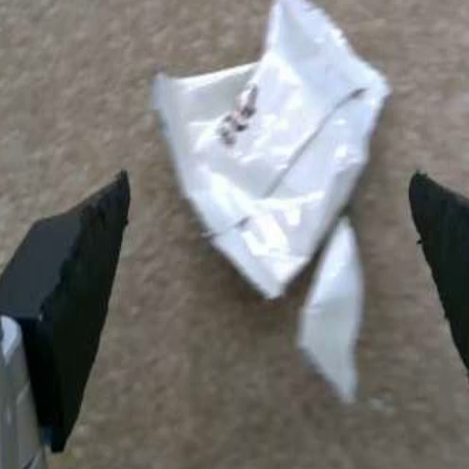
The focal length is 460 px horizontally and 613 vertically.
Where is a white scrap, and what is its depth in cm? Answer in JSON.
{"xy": [334, 308], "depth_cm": 11.5}
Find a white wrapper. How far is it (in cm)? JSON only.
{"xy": [268, 135], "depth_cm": 14.1}
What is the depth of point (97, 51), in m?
0.191
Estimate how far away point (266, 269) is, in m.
0.130
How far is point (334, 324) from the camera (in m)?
0.113
